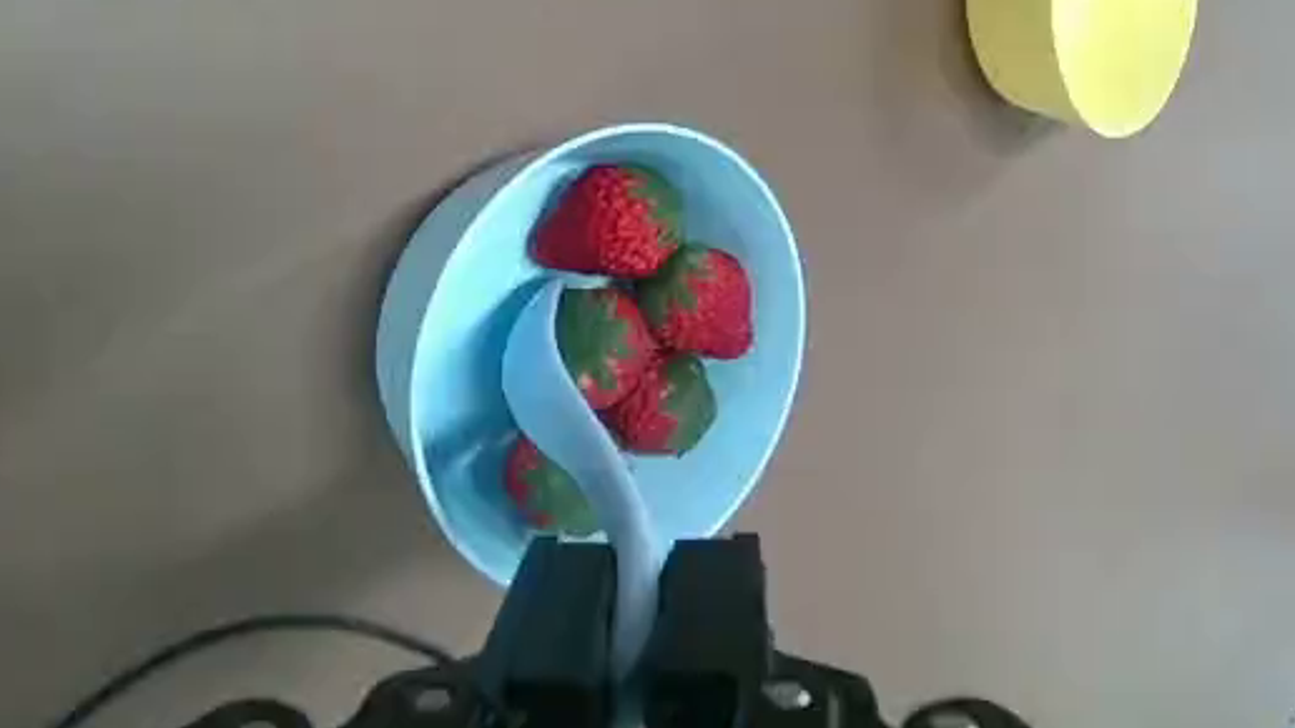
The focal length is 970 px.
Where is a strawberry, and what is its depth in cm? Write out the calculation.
Pixel: (611, 224)
Endpoints: (550, 212), (680, 227)
Size in pixels = √((680 − 550)² + (227 − 212)²) = 131 px
Real size ≈ 3.3 cm
Distance = focal length × real size / size in pixels = 970 × 3.3 / 131 = 24.4 cm
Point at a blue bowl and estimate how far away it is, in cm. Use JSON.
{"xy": [465, 417], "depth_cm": 25.5}
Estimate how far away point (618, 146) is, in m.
0.24
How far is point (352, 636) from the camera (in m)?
0.25
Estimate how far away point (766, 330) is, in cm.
27.9
